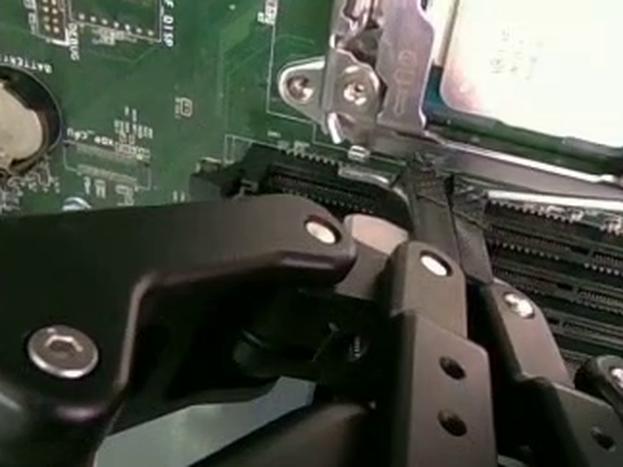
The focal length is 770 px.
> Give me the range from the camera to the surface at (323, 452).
It's about 8.1 centimeters away.
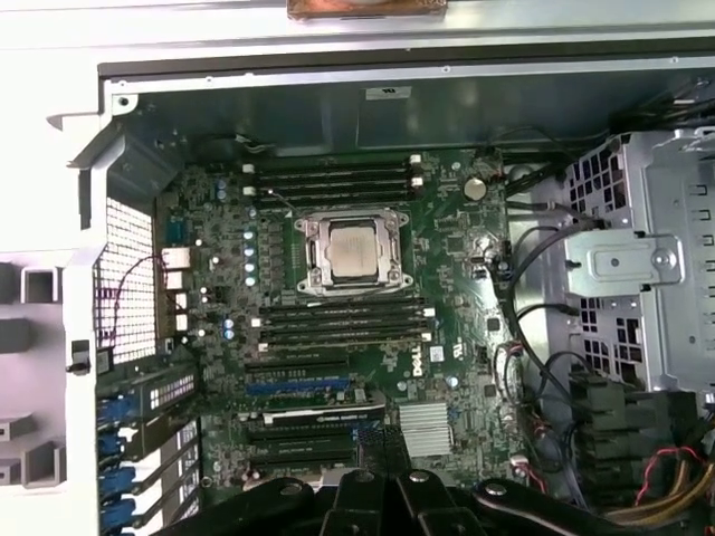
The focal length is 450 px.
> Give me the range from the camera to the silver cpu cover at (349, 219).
It's about 39.4 centimeters away.
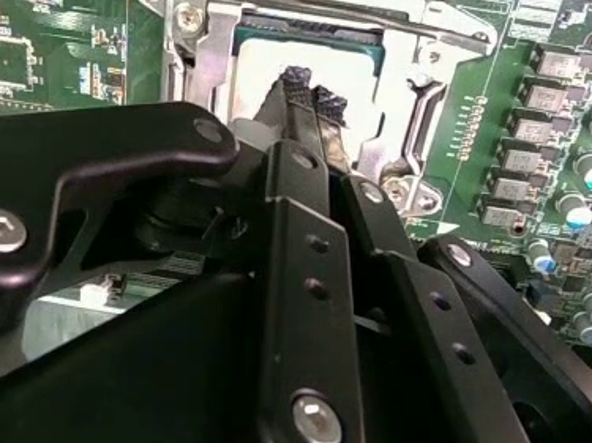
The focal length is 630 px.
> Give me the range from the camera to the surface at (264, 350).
It's about 7.0 centimeters away.
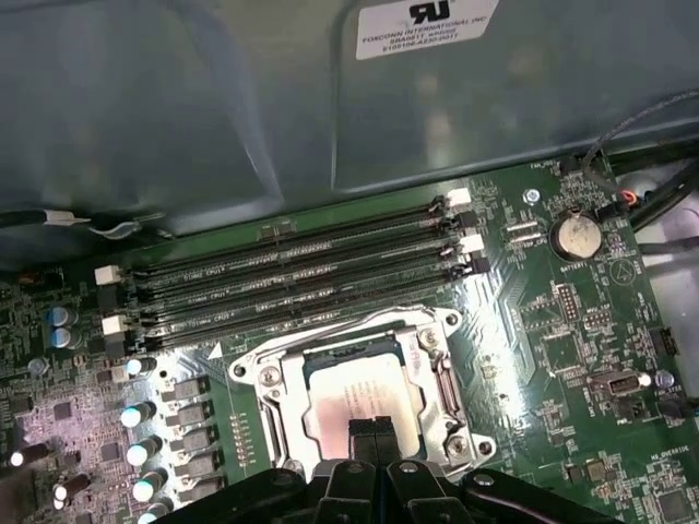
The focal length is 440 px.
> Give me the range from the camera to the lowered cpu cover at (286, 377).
It's about 17.9 centimeters away.
